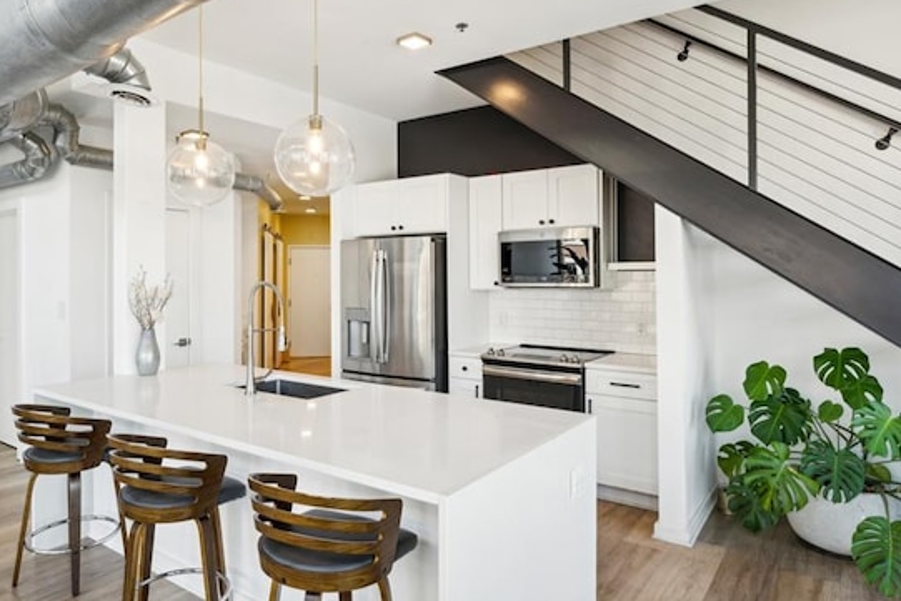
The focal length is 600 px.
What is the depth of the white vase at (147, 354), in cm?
349.4
